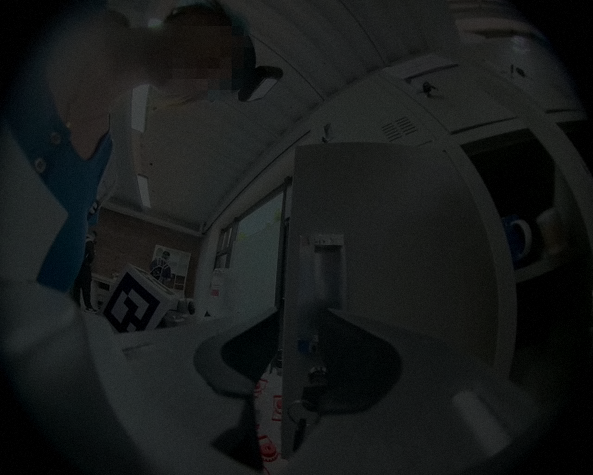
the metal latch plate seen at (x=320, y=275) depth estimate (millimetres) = 119
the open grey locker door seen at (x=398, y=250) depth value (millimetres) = 116
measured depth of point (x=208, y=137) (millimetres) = 1520
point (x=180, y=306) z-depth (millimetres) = 134
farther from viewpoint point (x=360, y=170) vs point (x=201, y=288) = point (x=201, y=288)
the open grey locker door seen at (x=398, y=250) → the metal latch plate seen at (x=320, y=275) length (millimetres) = 79
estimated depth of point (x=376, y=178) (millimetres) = 150
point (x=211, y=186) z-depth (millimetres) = 2474
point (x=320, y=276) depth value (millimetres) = 119
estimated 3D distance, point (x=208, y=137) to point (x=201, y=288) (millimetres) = 3271
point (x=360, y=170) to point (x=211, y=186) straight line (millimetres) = 3082
